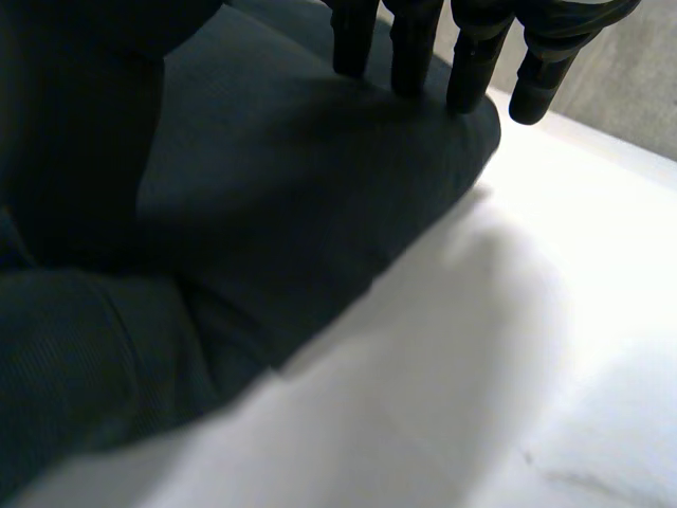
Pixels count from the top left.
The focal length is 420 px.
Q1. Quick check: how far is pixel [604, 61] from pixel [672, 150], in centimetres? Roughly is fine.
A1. 13

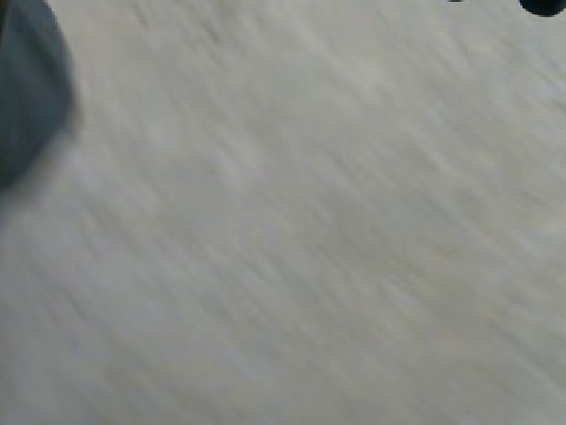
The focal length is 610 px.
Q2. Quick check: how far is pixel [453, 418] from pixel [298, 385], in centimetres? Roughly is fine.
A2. 22

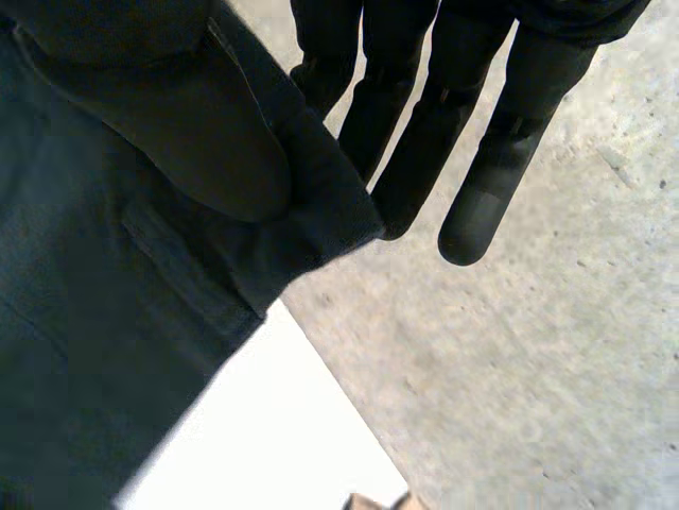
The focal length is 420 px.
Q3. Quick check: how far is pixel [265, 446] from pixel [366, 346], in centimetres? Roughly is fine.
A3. 28

